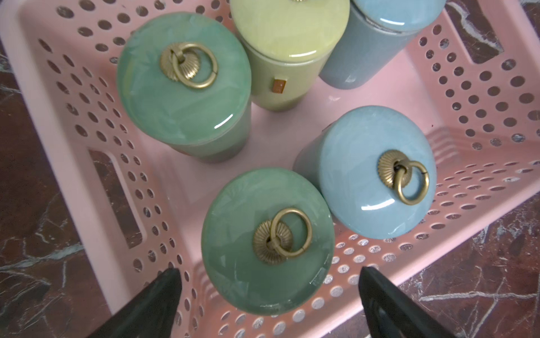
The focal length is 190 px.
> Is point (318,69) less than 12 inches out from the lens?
yep
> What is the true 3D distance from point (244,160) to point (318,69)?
4.1 inches
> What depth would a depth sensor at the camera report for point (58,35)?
5.3 inches
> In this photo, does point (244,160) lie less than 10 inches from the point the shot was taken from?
yep
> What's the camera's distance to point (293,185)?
4.3 inches
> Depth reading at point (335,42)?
4.9 inches
